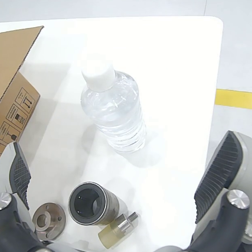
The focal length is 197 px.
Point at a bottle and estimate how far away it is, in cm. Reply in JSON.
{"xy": [113, 111], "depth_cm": 20.8}
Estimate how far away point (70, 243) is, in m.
0.280
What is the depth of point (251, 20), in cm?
117.5
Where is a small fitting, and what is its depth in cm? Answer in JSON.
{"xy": [120, 227], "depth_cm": 25.7}
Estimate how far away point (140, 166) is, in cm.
30.8
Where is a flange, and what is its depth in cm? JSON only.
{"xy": [48, 218], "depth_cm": 28.7}
